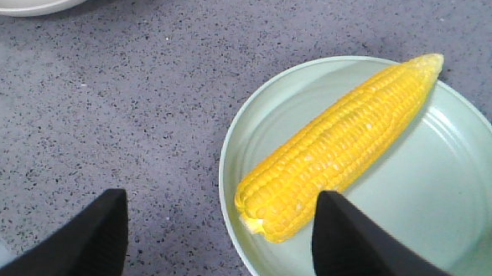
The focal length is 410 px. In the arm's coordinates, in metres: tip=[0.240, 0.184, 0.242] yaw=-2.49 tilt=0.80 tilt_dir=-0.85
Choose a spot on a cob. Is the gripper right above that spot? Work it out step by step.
Cob: pixel (328, 154)
Spot straight below the gripper: (236, 267)
Offset right in the picture ≈ 0.058 m
Offset up in the picture ≈ 0.063 m
Picture right, in the arm's axes = (cos(yaw), sin(yaw)) = (cos(-2.49), sin(-2.49)) = (-0.795, -0.606)
Picture up, in the arm's axes = (-sin(yaw), cos(yaw)) = (0.606, -0.795)
Move = offset right × picture right + offset up × picture up = 0.058 × (-0.795, -0.606) + 0.063 × (0.606, -0.795) = (-0.008, -0.085) m
Goal = tip + move = (0.240, 0.184) + (-0.008, -0.085) = (0.232, 0.099) m
Length of the move = √((-0.008)² + (-0.085)²) = 0.085 m
Lined up (within 0.02 m)? 0.085 ≥ 0.02, so no
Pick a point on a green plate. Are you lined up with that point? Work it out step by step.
Green plate: pixel (426, 191)
Spot straight below the gripper: (236, 267)
Offset right in the picture ≈ 0.132 m
Offset up in the picture ≈ 0.051 m
Picture right, in the arm's axes = (cos(yaw), sin(yaw)) = (cos(-2.49), sin(-2.49)) = (-0.795, -0.606)
Picture up, in the arm's axes = (-sin(yaw), cos(yaw)) = (0.606, -0.795)
Move = offset right × picture right + offset up × picture up = 0.132 × (-0.795, -0.606) + 0.051 × (0.606, -0.795) = (-0.074, -0.121) m
Goal = tip + move = (0.240, 0.184) + (-0.074, -0.121) = (0.166, 0.063) m
Length of the move = √((-0.074)² + (-0.121)²) = 0.142 m
Lined up (within 0.02 m)? 0.142 ≥ 0.02, so no
